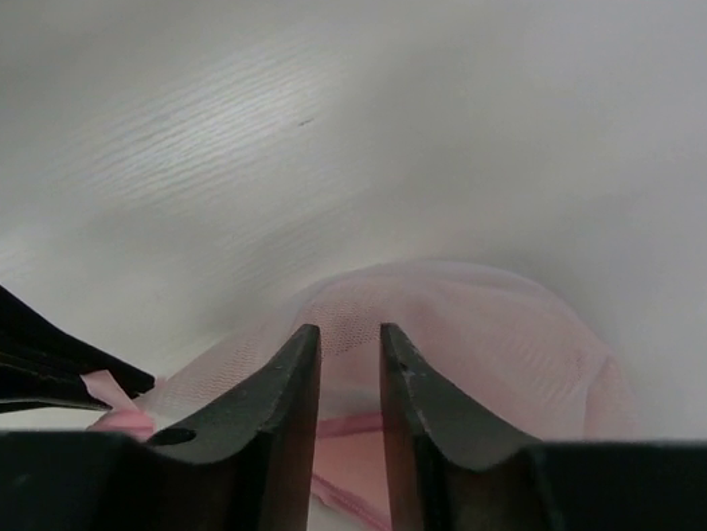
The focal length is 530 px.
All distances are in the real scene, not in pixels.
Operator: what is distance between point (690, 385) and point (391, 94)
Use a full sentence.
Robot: From point (690, 385) to point (391, 94) it is 0.196 metres.
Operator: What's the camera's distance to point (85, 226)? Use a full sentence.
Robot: The distance from the camera to point (85, 226) is 0.279 metres.
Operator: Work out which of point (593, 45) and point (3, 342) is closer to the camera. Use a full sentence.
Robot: In the comparison between point (593, 45) and point (3, 342), the closer to the camera is point (3, 342).
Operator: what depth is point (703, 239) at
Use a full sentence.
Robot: Measured from the camera, point (703, 239) is 0.238 metres away.
